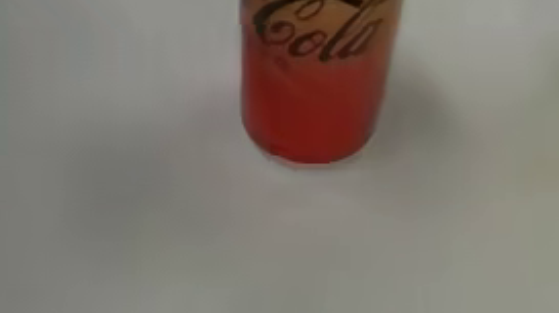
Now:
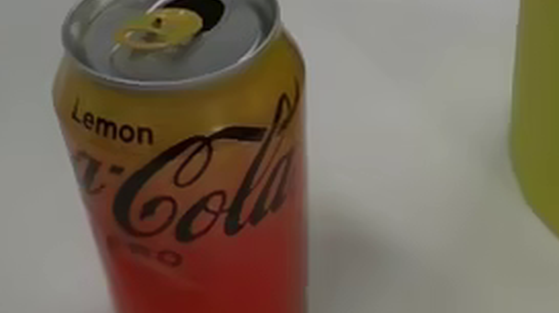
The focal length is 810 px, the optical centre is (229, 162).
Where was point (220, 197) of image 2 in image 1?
[321, 35]
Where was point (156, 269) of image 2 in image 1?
[271, 68]
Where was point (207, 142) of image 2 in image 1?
out of view
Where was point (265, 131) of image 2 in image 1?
[362, 2]
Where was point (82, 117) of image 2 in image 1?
out of view
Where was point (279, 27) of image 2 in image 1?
out of view
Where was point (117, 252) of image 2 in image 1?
[250, 50]
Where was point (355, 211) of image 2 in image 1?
[439, 81]
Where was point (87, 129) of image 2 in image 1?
out of view
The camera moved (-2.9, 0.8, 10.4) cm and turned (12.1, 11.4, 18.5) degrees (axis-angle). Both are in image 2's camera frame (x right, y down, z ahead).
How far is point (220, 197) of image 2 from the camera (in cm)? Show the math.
Match in image 1: (321, 35)
Lens distortion: small
Without the rotation = (321, 35) rotated by (-12.1, -11.4, -18.5) degrees = (144, 208)
Disparity in x = 144 − 220 = -76 px
Pixels from centre = 144 − 229 = -85 px
Depth = (focal length × move right − pixels from centre × move ahead) / disparity = (810 × (-2.9) − (-85) × 10.4) / (-76) = (-2349 − (-884)) / (-76) = -1465 / (-76) = 19.3 cm
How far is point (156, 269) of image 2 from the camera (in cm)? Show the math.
Match in image 1: (271, 68)
Lens distortion: small
Without the rotation = (271, 68) rotated by (-12.1, -11.4, -18.5) degrees = (107, 255)
Disparity in x = 107 − 156 = -49 px
Pixels from centre = 107 − 229 = -122 px
Depth = (focal length × move right − pixels from centre × move ahead) / disparity = (810 × (-2.9) − (-122) × 10.4) / (-49) = (-2349 − (-1268.8)) / (-49) = -1080.2 / (-49) = 22.0 cm
